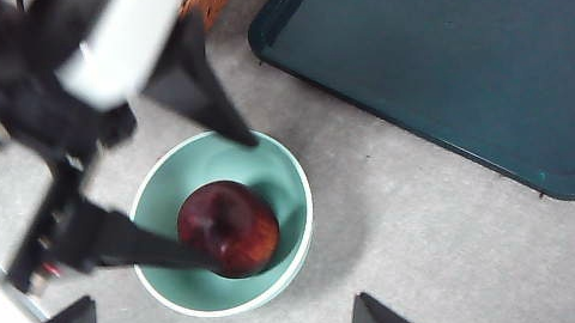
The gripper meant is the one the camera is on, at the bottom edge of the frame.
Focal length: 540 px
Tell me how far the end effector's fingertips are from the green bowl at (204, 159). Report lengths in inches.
10

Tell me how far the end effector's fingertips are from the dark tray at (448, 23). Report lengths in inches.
13

